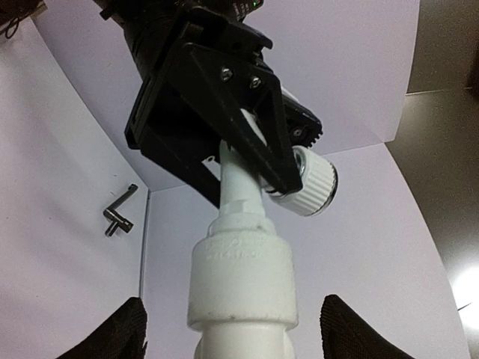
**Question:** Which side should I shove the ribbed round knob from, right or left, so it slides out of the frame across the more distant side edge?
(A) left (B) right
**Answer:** B

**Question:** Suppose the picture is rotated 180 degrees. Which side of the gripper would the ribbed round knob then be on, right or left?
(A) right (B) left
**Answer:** B

